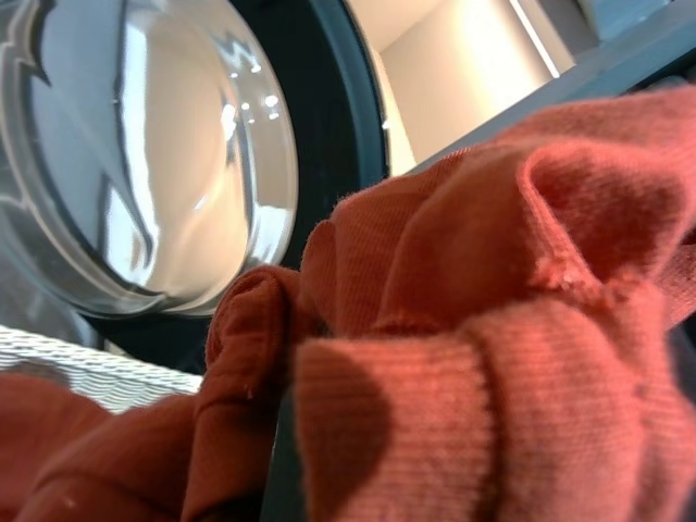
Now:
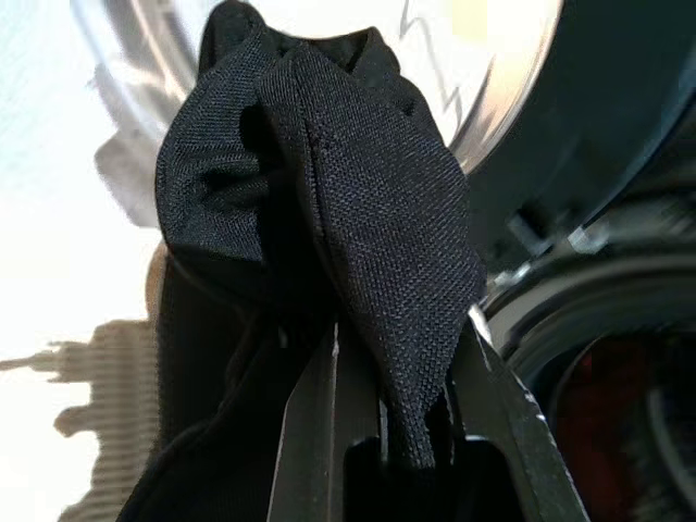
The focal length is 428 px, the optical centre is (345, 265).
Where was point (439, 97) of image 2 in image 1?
[227, 257]
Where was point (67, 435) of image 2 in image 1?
out of view
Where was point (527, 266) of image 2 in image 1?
hidden
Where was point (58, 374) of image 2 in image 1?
out of view
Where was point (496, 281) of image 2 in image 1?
hidden
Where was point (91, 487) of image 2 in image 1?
out of view
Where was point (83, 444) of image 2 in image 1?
out of view
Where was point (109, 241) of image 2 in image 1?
out of view
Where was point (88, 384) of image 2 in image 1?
out of view
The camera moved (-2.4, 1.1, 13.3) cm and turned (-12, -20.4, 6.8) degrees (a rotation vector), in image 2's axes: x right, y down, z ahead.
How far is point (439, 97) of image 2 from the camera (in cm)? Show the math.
In image 1: (227, 257)
Lens distortion: small
Without the rotation = (227, 257) rotated by (12, 20.4, -6.8) degrees = (376, 172)
Parallax in y = 172 - 97 = 75 px
Pixels from centre = 172 - 265 = -93 px
Depth = (focal length · move down - pixels from centre · move ahead) / parallax = (428 · 1.1 - (-93) · 13.3) / 75 = (470.8 - (-1236.9)) / 75 = 1707.7 / 75 = 22.8 cm
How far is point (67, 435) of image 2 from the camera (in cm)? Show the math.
In image 1: out of view, so can't triangulate
Estimated depth ≈ 21.3 cm
